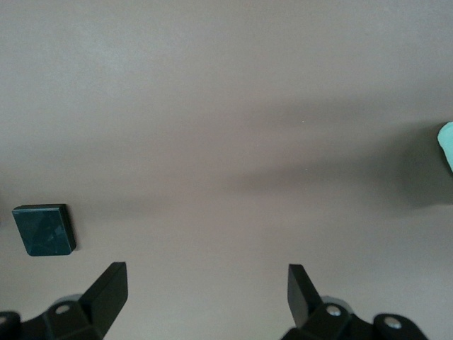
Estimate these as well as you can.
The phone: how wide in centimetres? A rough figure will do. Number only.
8
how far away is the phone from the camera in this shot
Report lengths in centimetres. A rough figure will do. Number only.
41
